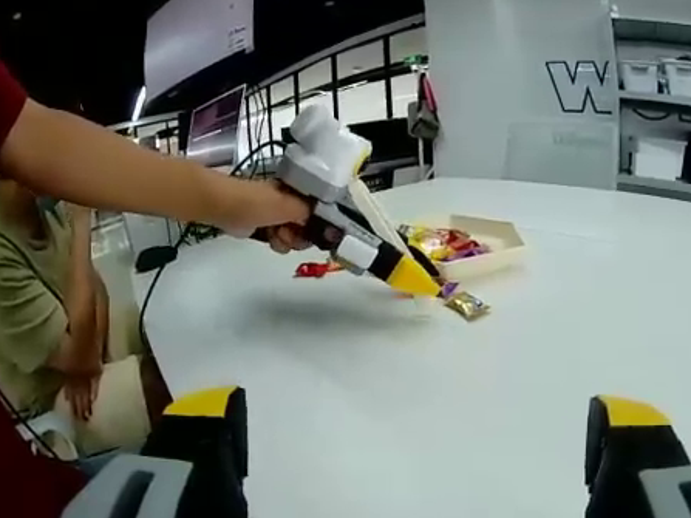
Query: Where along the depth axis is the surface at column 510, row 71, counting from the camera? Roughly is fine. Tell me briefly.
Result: 2.1 m, roughly.
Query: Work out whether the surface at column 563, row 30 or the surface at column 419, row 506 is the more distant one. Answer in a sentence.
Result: The surface at column 563, row 30 lies farther out.
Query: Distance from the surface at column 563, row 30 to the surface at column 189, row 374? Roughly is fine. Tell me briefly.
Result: Somewhere around 3.0 m.
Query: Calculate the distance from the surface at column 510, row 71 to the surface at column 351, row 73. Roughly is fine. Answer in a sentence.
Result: My estimate is 2.4 m.
